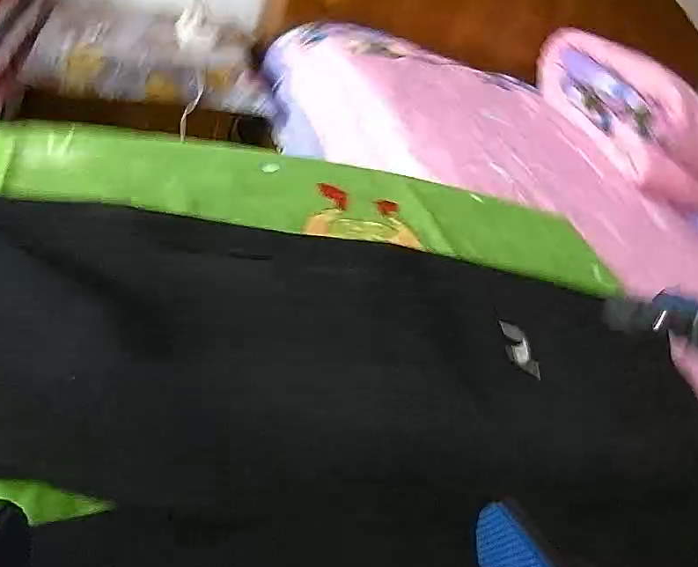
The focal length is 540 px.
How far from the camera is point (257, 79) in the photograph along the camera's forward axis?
1.090 metres

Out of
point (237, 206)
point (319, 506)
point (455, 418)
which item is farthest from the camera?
point (237, 206)

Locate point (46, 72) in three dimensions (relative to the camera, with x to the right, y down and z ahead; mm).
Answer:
(-558, -430, 879)

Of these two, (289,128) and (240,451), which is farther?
(289,128)

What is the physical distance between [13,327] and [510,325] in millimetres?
284

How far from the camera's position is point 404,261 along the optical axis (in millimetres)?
347

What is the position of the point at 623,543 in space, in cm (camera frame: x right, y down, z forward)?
(15.5, 13.1, 24.3)

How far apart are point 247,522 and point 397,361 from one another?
4.68 inches

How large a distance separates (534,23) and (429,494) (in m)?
1.547

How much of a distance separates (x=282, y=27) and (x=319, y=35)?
190 mm

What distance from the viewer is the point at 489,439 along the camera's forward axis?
25.7 cm

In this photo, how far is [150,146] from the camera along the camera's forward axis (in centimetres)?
37.1

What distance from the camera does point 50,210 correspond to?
0.261 m

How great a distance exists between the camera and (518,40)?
4.659 ft

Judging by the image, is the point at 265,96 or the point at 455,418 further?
the point at 265,96

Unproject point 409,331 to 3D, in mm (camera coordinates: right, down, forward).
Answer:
(33, 25, 293)

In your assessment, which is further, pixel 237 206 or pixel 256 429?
pixel 237 206

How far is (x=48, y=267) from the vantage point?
218 millimetres

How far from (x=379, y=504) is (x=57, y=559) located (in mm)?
125

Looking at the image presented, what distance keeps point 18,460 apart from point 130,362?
61mm

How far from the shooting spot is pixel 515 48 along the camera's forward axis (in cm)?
143.3

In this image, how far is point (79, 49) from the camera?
91.5cm

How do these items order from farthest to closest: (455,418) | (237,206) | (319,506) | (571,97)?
(571,97) > (237,206) > (455,418) > (319,506)
